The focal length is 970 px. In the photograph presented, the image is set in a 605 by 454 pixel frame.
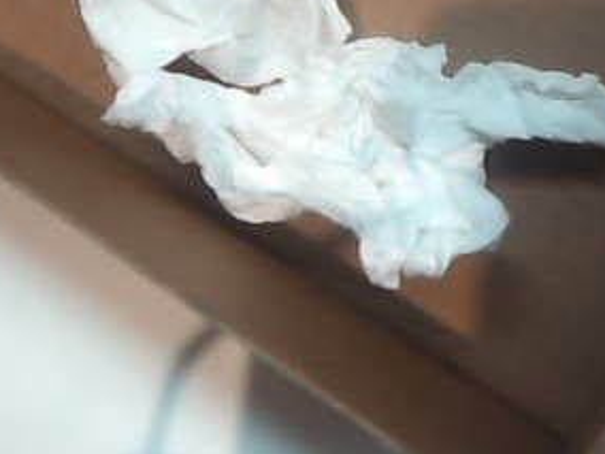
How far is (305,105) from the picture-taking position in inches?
6.84

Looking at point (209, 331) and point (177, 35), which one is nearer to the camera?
point (177, 35)

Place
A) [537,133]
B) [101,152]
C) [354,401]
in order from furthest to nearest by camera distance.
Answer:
[101,152]
[537,133]
[354,401]

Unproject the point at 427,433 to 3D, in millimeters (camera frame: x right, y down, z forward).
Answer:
(18, 30, 139)

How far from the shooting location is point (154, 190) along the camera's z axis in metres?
0.198

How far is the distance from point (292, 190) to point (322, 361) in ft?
0.107

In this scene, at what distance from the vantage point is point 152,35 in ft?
0.594

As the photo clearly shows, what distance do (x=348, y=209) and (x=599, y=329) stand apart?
0.053 m

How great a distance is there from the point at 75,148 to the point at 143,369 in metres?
0.050

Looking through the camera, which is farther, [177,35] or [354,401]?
[177,35]

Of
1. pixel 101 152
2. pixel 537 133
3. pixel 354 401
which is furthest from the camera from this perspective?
pixel 101 152

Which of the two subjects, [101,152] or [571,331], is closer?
[571,331]

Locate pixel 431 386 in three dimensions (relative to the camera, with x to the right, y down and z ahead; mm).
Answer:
(22, 27, 165)

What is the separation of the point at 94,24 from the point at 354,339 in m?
0.075

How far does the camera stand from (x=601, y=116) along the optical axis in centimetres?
16.1

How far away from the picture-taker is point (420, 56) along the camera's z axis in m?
0.174

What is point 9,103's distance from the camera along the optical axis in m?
0.204

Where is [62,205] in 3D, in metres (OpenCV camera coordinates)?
(-0.038, -0.003, 0.155)

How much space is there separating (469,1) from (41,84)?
99 mm

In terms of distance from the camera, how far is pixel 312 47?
0.602 feet

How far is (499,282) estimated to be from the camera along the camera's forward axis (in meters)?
0.180

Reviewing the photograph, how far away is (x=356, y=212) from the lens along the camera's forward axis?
0.155 metres

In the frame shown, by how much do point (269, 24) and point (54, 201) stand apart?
56mm
